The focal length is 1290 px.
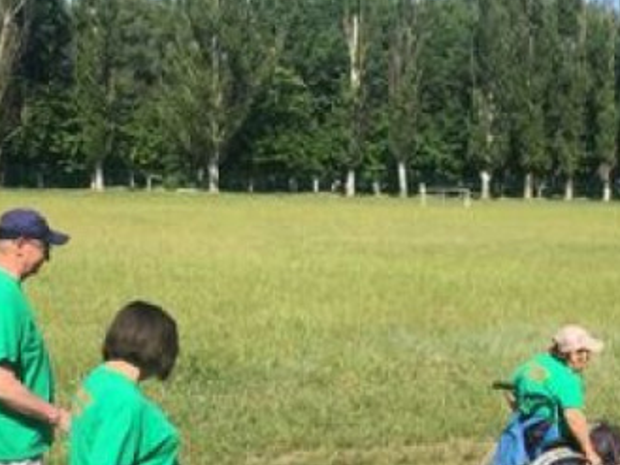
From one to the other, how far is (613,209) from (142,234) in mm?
36419

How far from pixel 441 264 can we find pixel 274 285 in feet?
20.0

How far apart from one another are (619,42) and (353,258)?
55555 millimetres

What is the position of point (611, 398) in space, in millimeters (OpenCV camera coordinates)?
(2689, 1477, 11316)

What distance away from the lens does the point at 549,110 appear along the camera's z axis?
256ft

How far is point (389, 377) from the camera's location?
40.9 ft

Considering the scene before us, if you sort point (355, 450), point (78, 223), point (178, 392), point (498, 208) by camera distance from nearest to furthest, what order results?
point (355, 450) → point (178, 392) → point (78, 223) → point (498, 208)

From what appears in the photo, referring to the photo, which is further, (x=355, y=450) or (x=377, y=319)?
(x=377, y=319)

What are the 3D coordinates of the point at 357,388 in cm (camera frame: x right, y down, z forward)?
(43, 143, 1180)

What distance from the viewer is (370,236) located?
37.7 metres

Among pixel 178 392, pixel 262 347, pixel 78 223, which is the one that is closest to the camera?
pixel 178 392

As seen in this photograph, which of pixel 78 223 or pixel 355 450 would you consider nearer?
pixel 355 450

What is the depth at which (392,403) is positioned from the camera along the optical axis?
11.0m

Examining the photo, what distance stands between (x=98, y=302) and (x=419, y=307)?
4.51 m

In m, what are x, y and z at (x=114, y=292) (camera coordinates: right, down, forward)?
(-2.94, 0.92, 19.79)

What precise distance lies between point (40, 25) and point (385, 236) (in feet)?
150

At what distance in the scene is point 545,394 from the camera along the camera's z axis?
645 centimetres

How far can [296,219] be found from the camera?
47767 millimetres

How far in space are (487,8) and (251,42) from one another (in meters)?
15.3

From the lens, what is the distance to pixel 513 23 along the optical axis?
77.7m

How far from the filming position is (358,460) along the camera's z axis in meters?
8.90

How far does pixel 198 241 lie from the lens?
33192 millimetres

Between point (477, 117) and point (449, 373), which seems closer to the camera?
point (449, 373)
